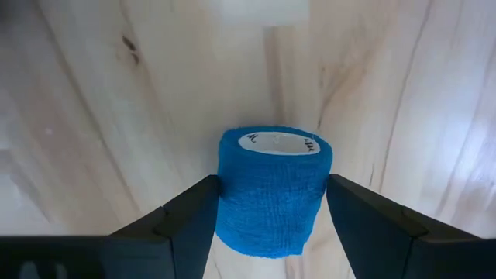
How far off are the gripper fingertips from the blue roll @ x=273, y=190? Looks like 1.3 centimeters.
